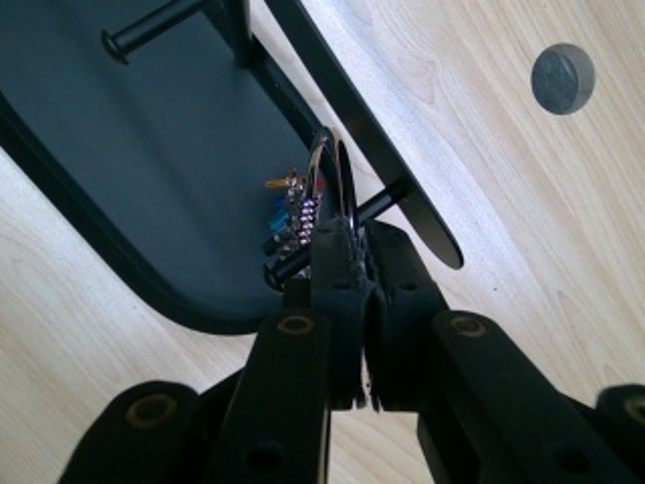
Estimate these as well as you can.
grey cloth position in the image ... not found
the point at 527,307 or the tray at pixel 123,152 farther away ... the point at 527,307
